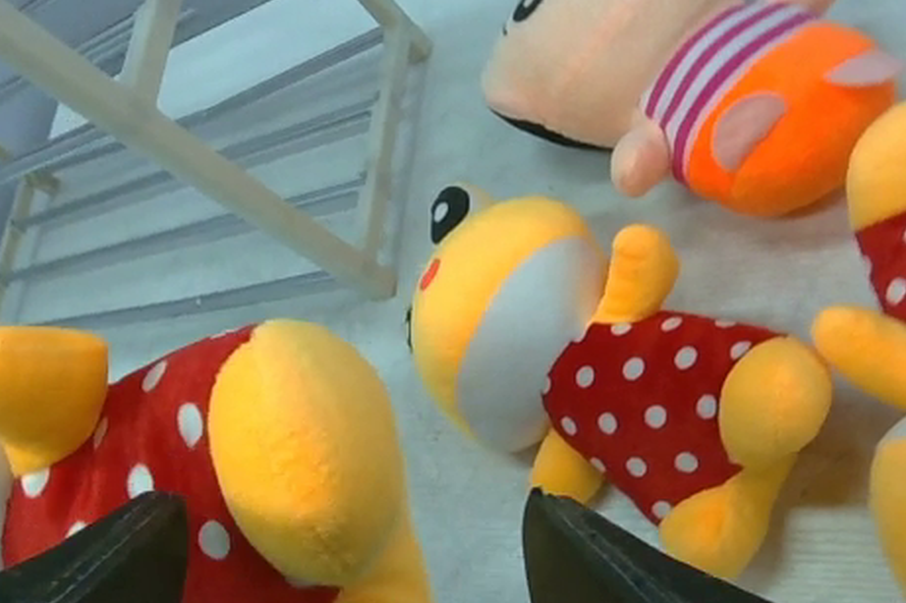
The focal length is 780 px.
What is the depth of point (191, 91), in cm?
67.5
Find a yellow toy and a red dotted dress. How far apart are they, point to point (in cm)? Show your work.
Yellow toy: at (549, 350), depth ≈ 31.3 cm
Red dotted dress: at (631, 393), depth ≈ 29.1 cm
Offset across the image ≈ 3.1 cm
Depth offset = 31.3 − 29.1 = 2.2 cm
Straight-line distance = √(offset across the image² + depth offset²) = √(3.1² + 2.2²) = 3.8 cm
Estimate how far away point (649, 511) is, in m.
0.302
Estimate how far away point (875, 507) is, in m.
0.223
